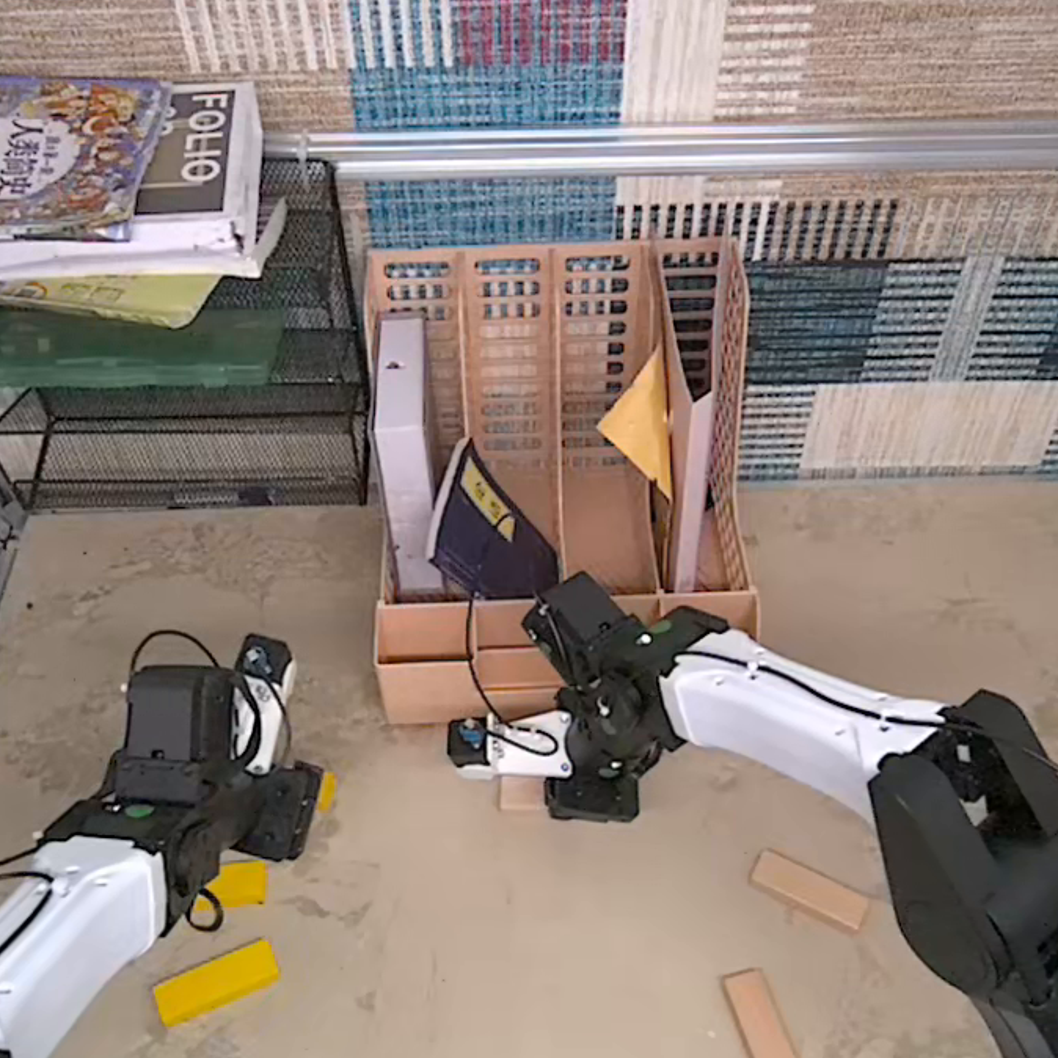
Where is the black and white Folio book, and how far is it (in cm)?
(203, 211), 81.7 cm
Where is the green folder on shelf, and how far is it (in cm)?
(234, 347), 106.0 cm
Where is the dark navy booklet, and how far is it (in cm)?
(481, 536), 107.1 cm
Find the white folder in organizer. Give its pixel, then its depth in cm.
(404, 407), 100.2 cm
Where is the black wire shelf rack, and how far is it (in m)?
(231, 394), 1.181 m
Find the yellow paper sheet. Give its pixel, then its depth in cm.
(641, 419), 92.3 cm
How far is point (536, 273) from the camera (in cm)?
107.0
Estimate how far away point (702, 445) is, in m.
0.894
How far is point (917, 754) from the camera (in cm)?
60.4
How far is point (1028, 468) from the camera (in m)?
1.265
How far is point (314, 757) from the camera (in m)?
1.034
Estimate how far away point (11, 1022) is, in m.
0.483
